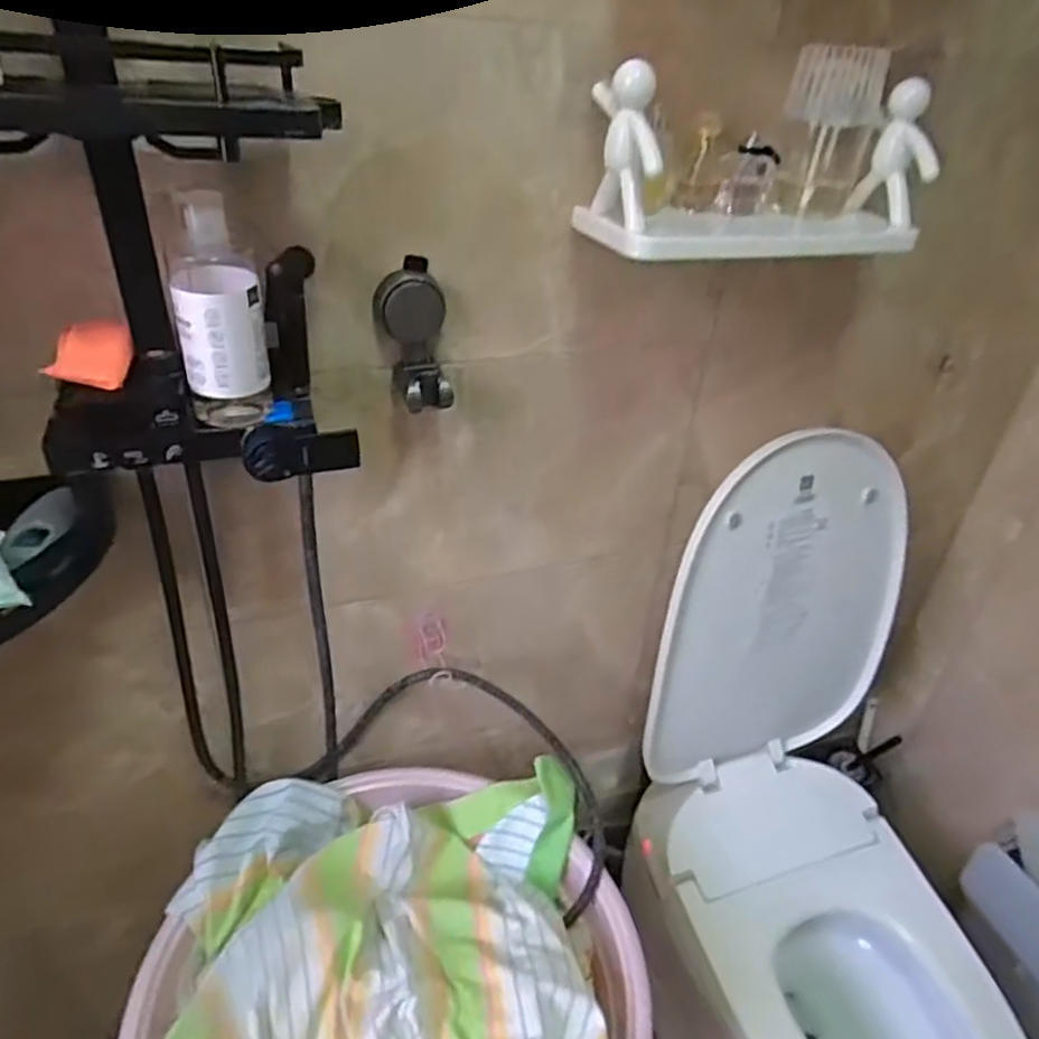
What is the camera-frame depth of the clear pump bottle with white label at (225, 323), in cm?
59.2
